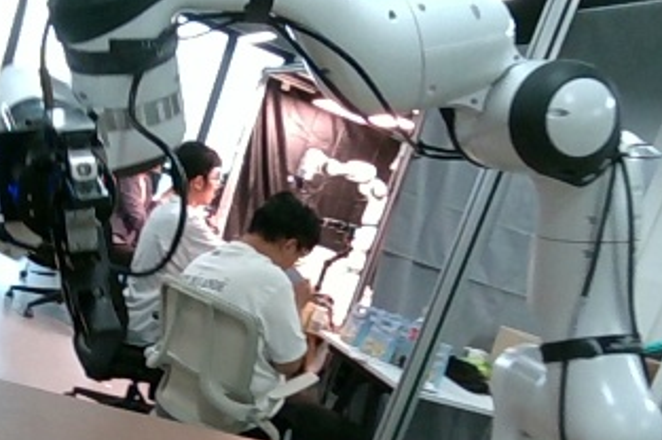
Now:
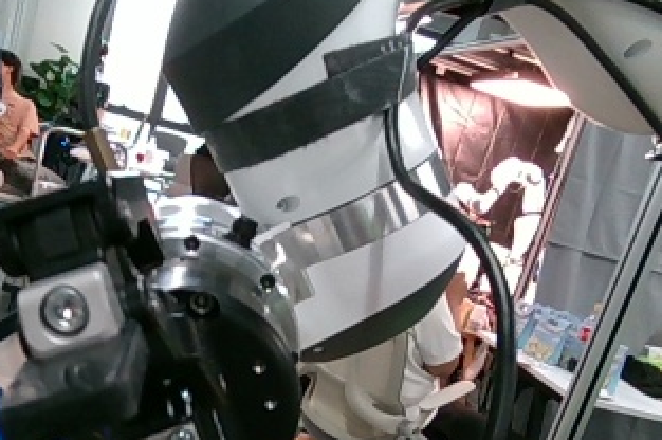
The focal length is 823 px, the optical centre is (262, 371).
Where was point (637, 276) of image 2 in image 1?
[457, 282]
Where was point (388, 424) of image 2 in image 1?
[239, 412]
